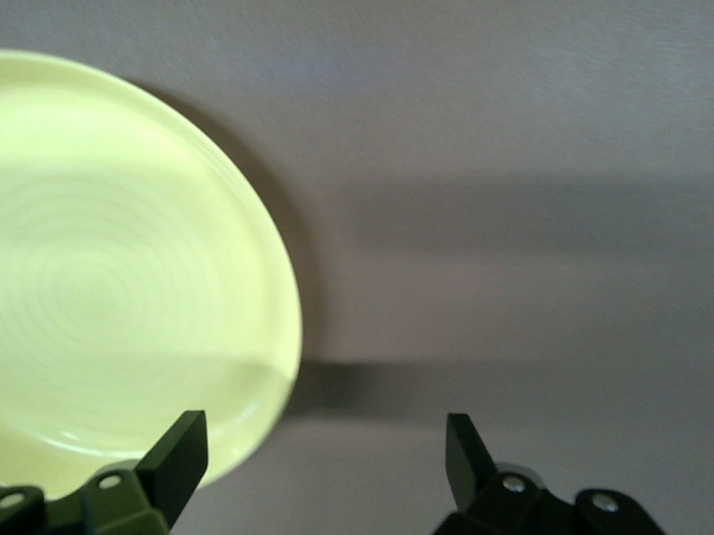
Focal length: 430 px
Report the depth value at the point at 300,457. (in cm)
Around 20.6 cm.
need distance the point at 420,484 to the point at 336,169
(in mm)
Somewhere around 154 mm.
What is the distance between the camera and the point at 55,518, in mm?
Close to 101 mm.
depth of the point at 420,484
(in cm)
Roughly 20.9 cm.
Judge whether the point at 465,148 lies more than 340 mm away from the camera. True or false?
false
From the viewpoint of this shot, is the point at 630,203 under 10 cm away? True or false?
false
